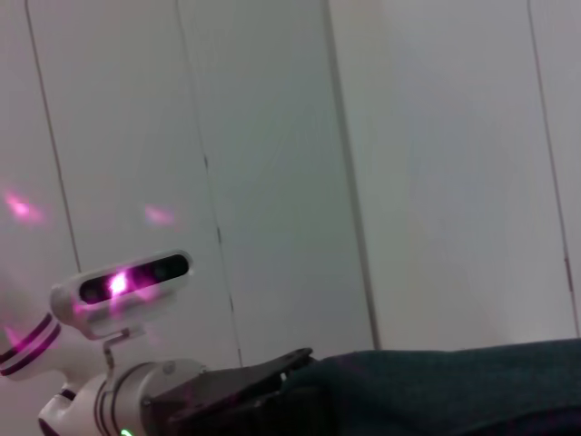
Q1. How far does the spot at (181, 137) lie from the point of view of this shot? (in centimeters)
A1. 121.4cm

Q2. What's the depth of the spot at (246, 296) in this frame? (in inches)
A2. 48.8in

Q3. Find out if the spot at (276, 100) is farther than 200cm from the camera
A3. Nope

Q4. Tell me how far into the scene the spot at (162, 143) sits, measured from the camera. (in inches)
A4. 47.6in

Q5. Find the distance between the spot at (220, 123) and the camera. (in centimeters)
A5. 122.3cm

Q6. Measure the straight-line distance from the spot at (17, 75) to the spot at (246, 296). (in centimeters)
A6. 67.7cm

